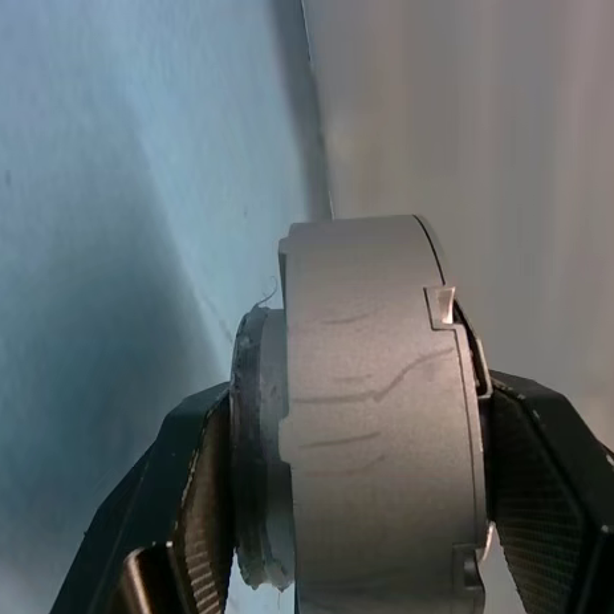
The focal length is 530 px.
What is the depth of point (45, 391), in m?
0.098
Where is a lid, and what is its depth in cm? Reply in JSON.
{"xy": [253, 452], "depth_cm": 8.5}
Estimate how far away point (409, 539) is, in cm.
7.5
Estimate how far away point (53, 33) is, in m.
0.109
